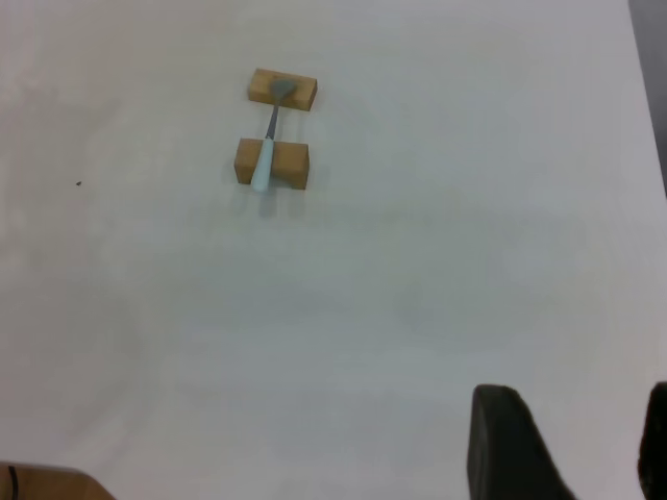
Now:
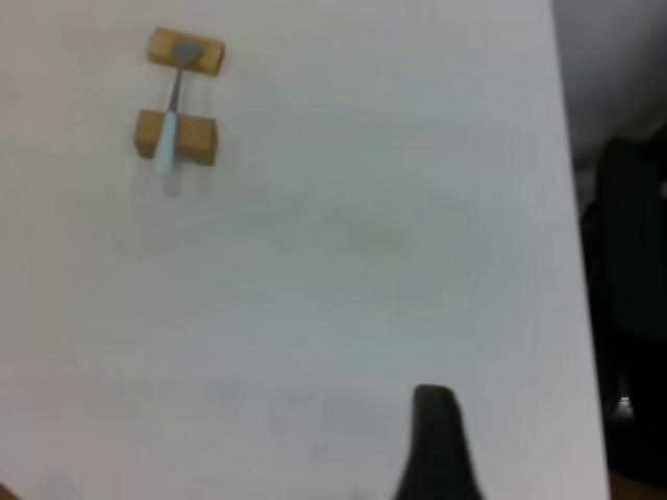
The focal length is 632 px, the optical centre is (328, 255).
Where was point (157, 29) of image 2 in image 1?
[257, 70]
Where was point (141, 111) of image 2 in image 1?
[241, 140]
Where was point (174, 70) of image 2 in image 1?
[271, 106]
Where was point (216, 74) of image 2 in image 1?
[309, 109]
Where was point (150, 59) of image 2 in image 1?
[249, 98]
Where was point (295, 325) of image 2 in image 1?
[386, 338]
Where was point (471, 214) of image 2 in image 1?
[564, 233]
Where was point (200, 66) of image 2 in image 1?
[295, 100]
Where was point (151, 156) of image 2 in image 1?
[249, 181]
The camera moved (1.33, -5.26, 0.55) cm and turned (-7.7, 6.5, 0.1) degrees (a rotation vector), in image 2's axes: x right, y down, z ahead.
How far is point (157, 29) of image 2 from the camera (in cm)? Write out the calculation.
In image 1: (257, 70)
Lens distortion: small
Corrected for the turn = (257, 70) rotated by (7.7, -6.5, -0.1) degrees = (177, -31)
Parallax in y = -31 - 29 = -60 px
Pixels from centre = -31 - 255 = -286 px
Depth = (focal length * move down - pixels from centre * move ahead) / parallax = (632 * (-5.26) - (-286) * 0.55) / (-60) = (-3324.32 - (-157.3)) / (-60) = -3167.02 / (-60) = 52.8 cm
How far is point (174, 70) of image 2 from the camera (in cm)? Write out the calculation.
In image 1: (271, 106)
Lens distortion: small
Corrected for the turn = (271, 106) rotated by (7.7, -6.5, -0.1) degrees = (193, 9)
Parallax in y = 9 - 70 = -61 px
Pixels from centre = 9 - 255 = -246 px
Depth = (focal length * move down - pixels from centre * move ahead) / parallax = (632 * (-5.26) - (-246) * 0.55) / (-61) = (-3324.32 - (-135.3)) / (-61) = -3189.02 / (-61) = 52.3 cm
